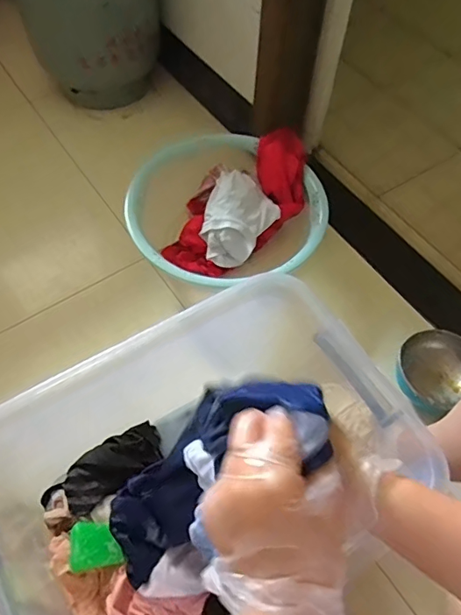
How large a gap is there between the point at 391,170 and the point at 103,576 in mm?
1038

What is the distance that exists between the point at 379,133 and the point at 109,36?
26.43 inches

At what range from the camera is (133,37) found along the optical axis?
3.496 ft

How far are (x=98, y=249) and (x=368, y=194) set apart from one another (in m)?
0.624

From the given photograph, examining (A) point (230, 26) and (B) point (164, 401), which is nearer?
(B) point (164, 401)

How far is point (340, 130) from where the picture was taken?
124.3 cm

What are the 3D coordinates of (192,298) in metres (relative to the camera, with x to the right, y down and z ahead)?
(-0.076, -0.018, 0.988)

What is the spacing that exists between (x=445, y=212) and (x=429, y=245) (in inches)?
4.42

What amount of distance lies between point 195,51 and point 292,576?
115.8cm

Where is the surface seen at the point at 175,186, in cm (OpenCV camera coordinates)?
(-11.6, -25.7, 104.6)

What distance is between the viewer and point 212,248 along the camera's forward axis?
0.974 meters

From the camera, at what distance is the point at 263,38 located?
95.5 cm

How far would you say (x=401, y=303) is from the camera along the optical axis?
0.987 m

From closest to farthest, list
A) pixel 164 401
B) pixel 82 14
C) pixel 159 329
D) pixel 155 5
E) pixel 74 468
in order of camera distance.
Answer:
pixel 159 329
pixel 74 468
pixel 164 401
pixel 82 14
pixel 155 5

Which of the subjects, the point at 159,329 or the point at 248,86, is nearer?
the point at 159,329

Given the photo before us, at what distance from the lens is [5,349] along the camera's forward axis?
2.978 feet

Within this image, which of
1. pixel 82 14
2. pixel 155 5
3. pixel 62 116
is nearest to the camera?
pixel 82 14

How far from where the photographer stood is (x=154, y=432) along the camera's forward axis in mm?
772

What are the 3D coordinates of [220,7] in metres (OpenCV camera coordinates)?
(-0.020, -0.605, 0.995)

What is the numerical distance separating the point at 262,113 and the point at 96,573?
3.015 ft

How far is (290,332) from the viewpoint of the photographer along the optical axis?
0.856m

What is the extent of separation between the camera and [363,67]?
142.3 centimetres

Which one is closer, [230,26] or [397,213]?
[230,26]
